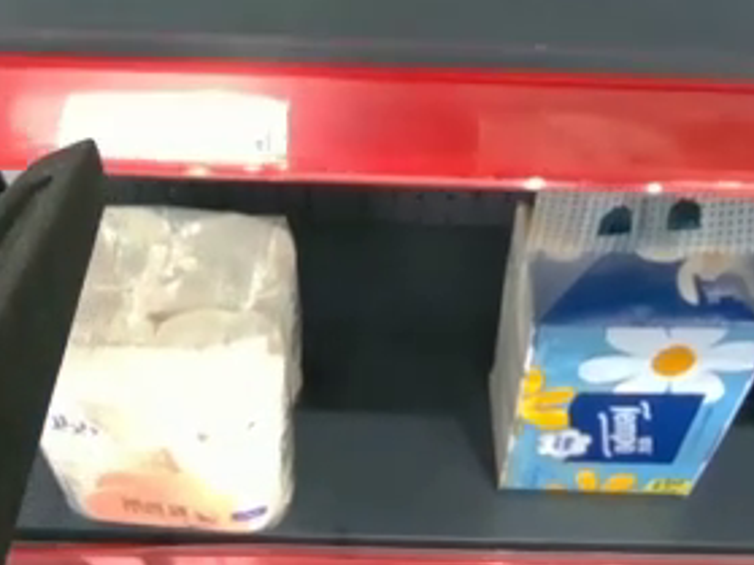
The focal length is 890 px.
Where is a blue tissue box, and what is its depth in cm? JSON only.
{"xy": [644, 379], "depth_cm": 51.7}
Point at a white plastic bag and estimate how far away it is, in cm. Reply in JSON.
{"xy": [171, 366], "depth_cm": 51.6}
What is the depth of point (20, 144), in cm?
29.8
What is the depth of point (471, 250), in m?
0.771
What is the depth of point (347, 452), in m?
0.650
